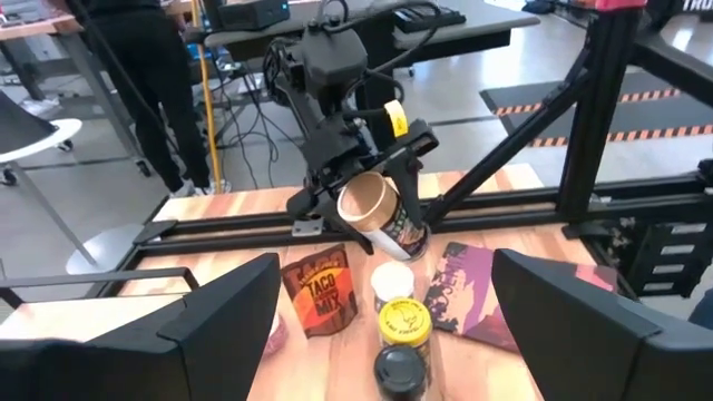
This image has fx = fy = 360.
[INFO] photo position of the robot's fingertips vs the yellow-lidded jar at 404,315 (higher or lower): Higher
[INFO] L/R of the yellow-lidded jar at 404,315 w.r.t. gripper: Right
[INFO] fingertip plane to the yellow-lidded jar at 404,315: 188 millimetres
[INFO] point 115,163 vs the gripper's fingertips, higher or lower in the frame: Higher
